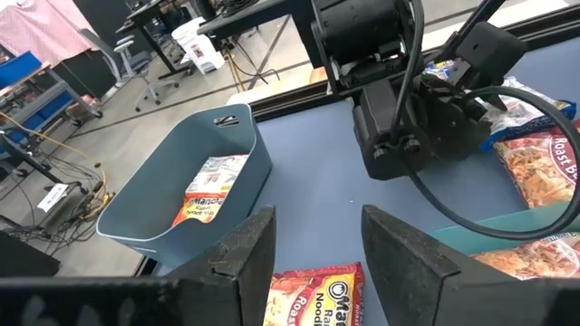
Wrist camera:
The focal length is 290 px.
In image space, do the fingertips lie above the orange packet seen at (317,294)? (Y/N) Y
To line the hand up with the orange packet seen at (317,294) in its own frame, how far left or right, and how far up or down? 0.016 m to the right and 0.177 m down
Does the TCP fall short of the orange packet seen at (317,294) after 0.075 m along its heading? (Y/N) Y
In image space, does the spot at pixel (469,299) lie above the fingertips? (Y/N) N
